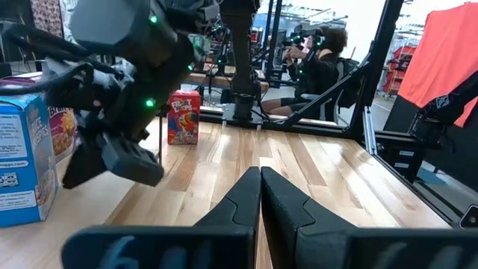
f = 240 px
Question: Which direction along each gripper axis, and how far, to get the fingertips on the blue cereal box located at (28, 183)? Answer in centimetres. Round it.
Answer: The hand-frame displacement from the fingertips to the blue cereal box located at (28, 183) is 21 cm left, 7 cm down and 10 cm forward.

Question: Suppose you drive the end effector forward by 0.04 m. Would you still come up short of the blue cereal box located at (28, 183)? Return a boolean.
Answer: true

